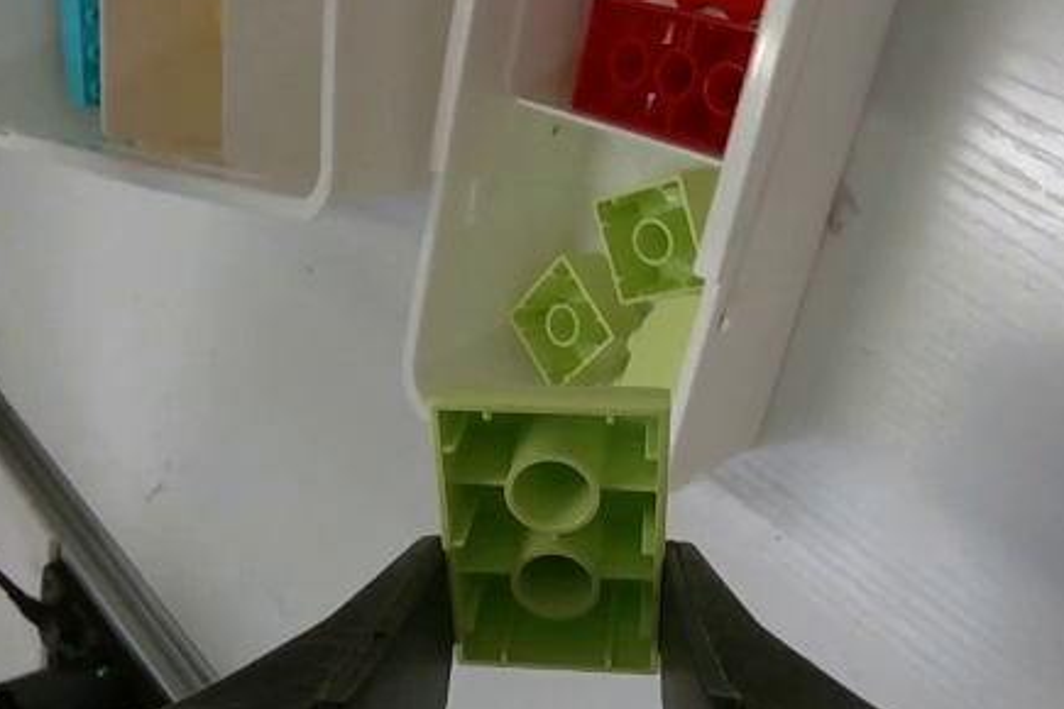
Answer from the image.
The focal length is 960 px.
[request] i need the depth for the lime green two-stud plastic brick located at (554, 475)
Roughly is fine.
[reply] 13 cm
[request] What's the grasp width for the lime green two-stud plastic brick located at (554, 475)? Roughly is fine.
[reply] 3 cm
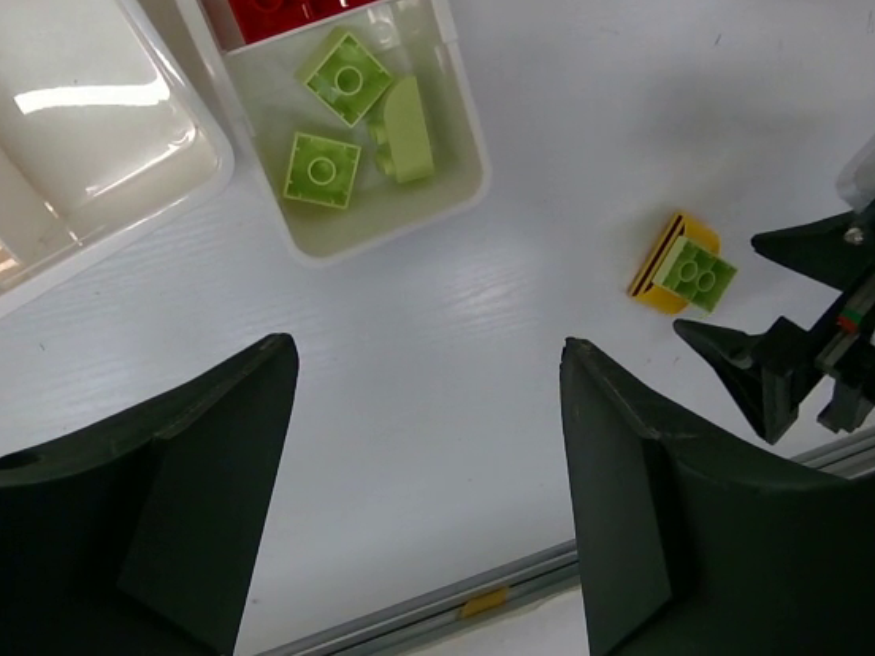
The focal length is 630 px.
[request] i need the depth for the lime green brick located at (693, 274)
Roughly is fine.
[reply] 37 cm
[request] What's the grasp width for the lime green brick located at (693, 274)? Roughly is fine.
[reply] 3 cm
